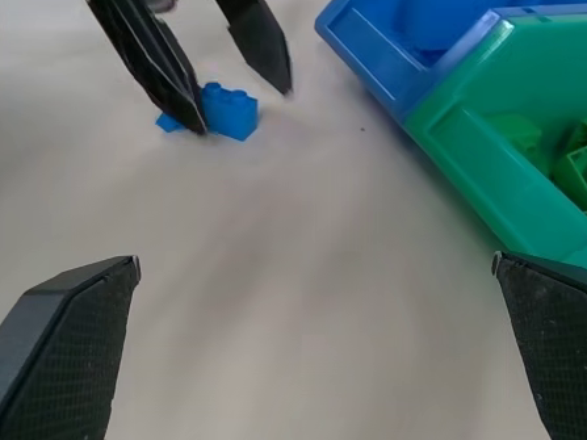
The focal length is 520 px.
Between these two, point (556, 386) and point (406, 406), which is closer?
point (556, 386)

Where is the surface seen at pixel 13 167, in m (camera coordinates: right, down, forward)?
(-0.129, -0.024, 0.240)

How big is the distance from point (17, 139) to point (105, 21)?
7.3cm

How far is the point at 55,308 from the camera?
71mm

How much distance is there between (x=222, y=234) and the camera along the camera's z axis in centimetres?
22.2

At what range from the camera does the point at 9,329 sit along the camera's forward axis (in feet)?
0.22

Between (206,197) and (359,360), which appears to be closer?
(359,360)

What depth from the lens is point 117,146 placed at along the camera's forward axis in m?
0.26

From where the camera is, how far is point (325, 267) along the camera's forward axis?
213 millimetres

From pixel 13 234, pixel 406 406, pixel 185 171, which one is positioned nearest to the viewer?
pixel 406 406

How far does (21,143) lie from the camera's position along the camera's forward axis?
0.25 metres

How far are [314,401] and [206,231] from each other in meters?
0.09

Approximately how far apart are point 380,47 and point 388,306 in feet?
0.49

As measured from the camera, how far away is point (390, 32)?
0.33 metres

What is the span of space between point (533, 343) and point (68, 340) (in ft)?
0.24

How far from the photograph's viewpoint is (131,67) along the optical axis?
0.25m

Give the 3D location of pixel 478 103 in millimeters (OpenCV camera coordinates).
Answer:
(86, -54, 240)

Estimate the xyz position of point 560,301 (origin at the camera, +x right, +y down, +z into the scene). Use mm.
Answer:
(42, 13, 80)

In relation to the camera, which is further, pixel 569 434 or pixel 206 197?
pixel 206 197

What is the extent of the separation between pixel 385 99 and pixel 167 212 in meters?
0.12

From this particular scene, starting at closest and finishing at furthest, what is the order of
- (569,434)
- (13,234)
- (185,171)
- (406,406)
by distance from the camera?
(569,434) < (406,406) < (13,234) < (185,171)

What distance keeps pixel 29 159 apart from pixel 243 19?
135 millimetres

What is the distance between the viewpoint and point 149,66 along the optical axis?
0.793ft
